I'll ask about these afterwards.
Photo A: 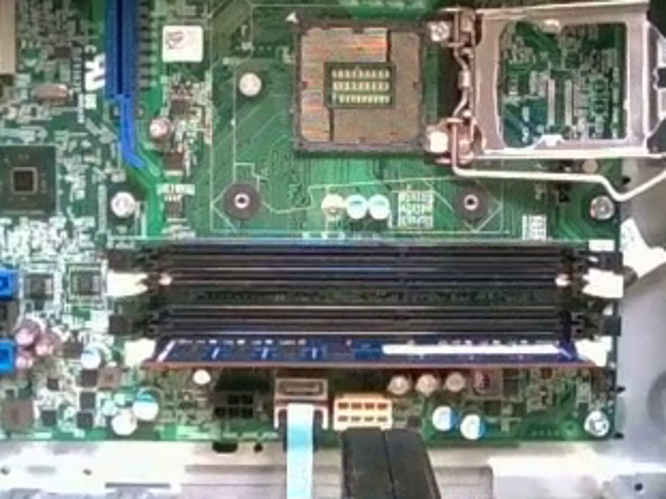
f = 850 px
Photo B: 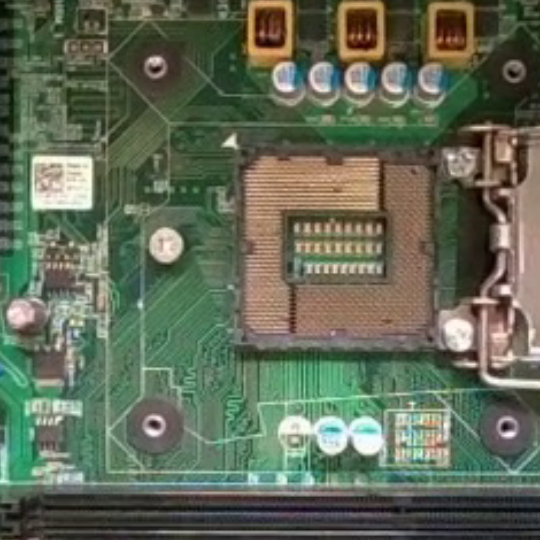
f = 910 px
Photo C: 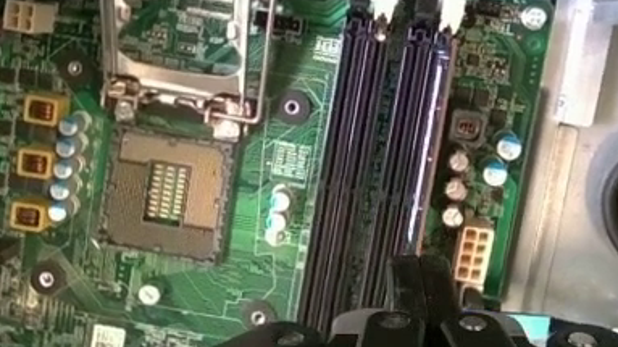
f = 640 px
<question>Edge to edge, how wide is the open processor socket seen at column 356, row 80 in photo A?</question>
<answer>40 mm</answer>
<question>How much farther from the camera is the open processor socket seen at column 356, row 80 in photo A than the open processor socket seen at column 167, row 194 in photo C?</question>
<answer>59 mm</answer>
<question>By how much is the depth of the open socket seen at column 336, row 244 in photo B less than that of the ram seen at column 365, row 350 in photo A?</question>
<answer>72 mm</answer>
